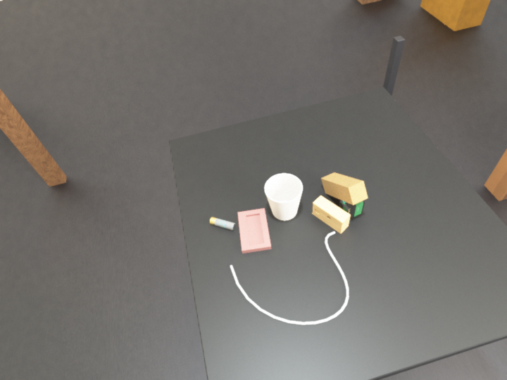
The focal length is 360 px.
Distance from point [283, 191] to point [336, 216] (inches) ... 6.1 inches
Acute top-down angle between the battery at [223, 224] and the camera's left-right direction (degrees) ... 21°
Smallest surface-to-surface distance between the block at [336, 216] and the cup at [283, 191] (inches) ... 1.3 inches
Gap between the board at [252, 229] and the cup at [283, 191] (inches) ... 0.7 inches
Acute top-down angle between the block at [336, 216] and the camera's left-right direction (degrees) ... 46°
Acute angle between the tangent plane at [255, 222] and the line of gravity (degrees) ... 90°
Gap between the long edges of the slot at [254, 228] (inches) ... 1.4 inches
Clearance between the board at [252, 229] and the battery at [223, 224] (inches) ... 0.4 inches
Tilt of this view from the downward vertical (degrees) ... 40°
